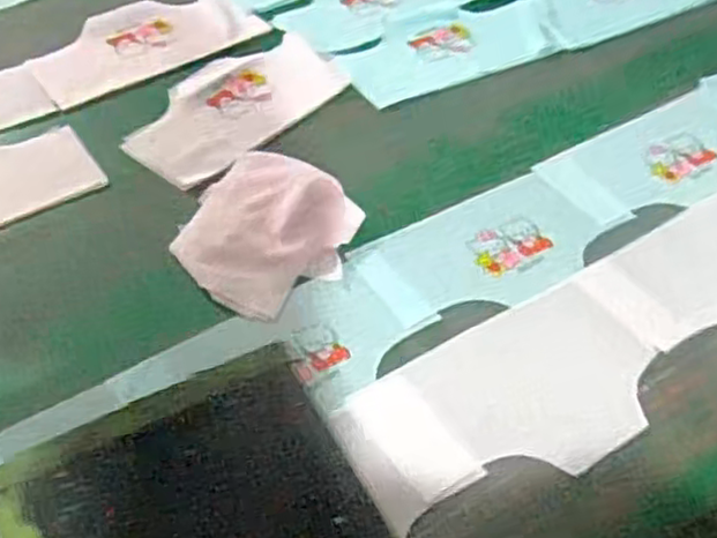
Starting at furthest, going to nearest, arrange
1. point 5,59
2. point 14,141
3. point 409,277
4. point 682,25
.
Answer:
point 682,25, point 5,59, point 14,141, point 409,277

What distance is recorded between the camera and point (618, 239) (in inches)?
32.74

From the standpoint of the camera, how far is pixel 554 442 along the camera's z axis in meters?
0.652

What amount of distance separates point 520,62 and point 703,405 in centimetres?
49.2

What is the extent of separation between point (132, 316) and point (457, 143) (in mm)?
407

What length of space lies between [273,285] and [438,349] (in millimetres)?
163

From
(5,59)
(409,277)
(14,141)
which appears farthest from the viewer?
(5,59)

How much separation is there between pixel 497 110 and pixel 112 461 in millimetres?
615

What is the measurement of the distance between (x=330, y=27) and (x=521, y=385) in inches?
22.03

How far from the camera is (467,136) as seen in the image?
2.972 ft

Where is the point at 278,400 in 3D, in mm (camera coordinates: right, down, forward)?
(-58, 95, 561)

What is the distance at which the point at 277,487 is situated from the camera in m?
0.540

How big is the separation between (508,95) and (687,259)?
282 mm

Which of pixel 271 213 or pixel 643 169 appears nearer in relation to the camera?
pixel 271 213

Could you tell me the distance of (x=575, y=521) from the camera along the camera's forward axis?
617 mm

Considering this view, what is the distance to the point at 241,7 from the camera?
105.8 cm

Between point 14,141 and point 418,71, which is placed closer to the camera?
point 14,141

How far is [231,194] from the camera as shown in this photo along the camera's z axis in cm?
79.8

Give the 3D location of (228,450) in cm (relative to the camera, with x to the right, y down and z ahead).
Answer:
(-9.3, 12.8, 54.2)

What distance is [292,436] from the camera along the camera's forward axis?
1.821 feet

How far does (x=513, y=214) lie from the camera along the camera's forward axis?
2.716 feet

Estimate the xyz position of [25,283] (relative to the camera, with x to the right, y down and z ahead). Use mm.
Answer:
(-313, 13, 720)

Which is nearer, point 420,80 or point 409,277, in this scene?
point 409,277
